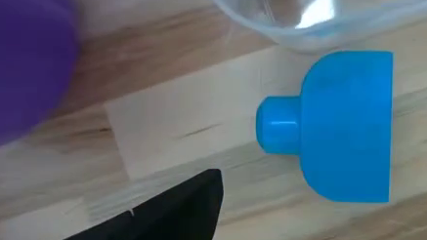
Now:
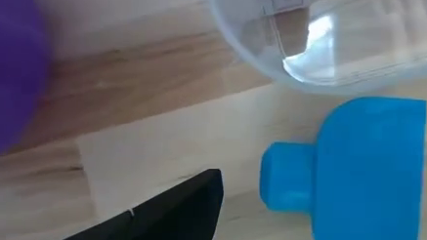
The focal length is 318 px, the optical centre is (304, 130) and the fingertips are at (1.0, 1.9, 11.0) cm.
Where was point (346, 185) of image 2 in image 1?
[326, 127]
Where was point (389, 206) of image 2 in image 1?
[363, 143]
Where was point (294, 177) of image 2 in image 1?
[284, 124]
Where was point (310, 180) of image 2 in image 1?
[297, 127]
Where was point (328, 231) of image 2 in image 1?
[313, 165]
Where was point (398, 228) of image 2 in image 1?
[371, 161]
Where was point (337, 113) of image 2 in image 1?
[316, 67]
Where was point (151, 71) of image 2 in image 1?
[161, 43]
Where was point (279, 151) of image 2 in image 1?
[271, 104]
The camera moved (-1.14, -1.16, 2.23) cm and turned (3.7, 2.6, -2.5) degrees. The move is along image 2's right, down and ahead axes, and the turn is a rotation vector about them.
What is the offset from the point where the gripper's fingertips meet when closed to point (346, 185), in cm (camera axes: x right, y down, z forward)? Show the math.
In image 1: (326, 127)
Lens distortion: small
With the camera's turn undone = (326, 127) rotated by (-3.7, -2.6, 2.5) degrees = (311, 148)
Shift in y = 148 − 185 = -37 px
Pixels from centre = 148 − 130 = 18 px
Depth = (focal length × move down − pixels from centre × move ahead) ÷ shift = (318 × (-1.16) − 18 × 2.23) ÷ (-37) = (-368.88 − 40.14) ÷ (-37) = -409.02 ÷ (-37) = 11.1 cm
Right of the camera = (x − centre x) × depth ÷ focal length = (346 − 304) × 11.1 ÷ 318 = 1.5 cm
Down from the camera = (y − centre y) × depth ÷ focal length = (185 − 130) × 11.1 ÷ 318 = 1.9 cm
Offset = (right, down, depth) − fingertips = (1.5, 1.9, 11.1) − (1.0, 1.9, 11.0) = (0.5, 0.0, 0.1) cm
If I closed now, would that point be between the fingertips? yes
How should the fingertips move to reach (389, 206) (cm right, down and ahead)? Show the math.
In image 1: (363, 143)
Lens distortion: small
With the camera's turn undone = (363, 143) rotated by (-3.7, -2.6, 2.5) degrees = (347, 166)
Shift in x = 347 − 389 = -42 px
Pixels from centre = 347 − 304 = 43 px
Depth = (focal length × move right − pixels from centre × move ahead) ÷ shift = (318 × (-1.14) − 43 × 2.23) ÷ (-42) = (-362.52 − 95.89) ÷ (-42) = -458.41 ÷ (-42) = 10.9 cm
Right of the camera = (x − centre x) × depth ÷ focal length = (389 − 304) × 10.9 ÷ 318 = 2.9 cm
Down from the camera = (y − centre y) × depth ÷ focal length = (206 − 130) × 10.9 ÷ 318 = 2.6 cm
Offset = (right, down, depth) − fingertips = (2.9, 2.6, 10.9) − (1.0, 1.9, 11.0) = (1.9, 0.7, -0.1) cm
If I closed now, would that point be between the fingertips? yes
